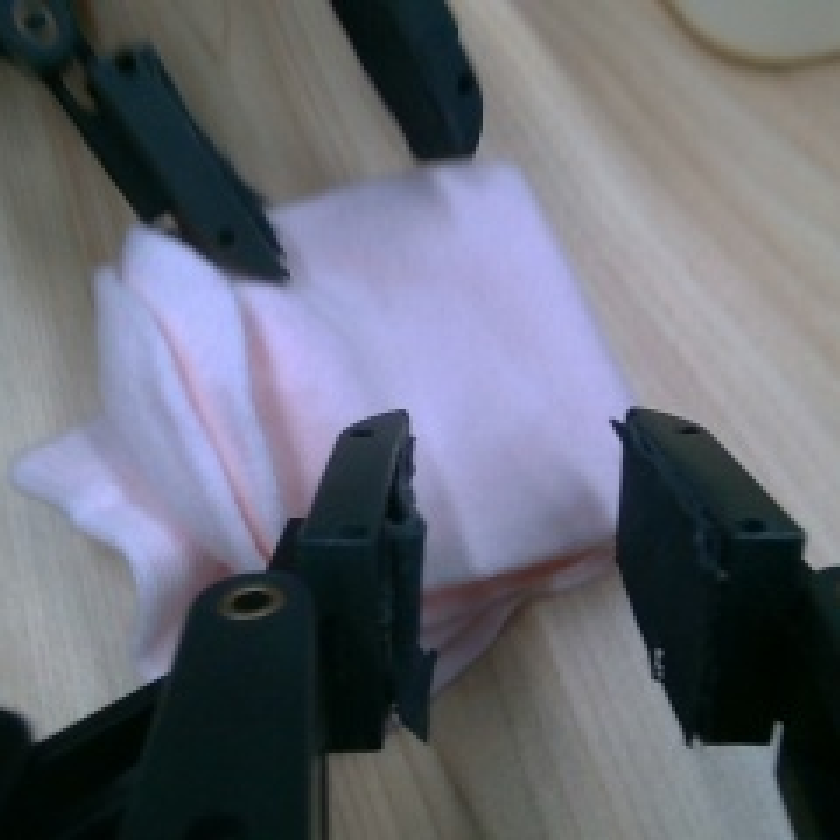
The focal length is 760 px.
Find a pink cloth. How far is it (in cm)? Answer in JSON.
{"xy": [425, 323], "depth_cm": 11.8}
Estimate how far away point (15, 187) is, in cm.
15.8
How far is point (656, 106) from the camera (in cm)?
18.9
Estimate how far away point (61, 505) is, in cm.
9.7
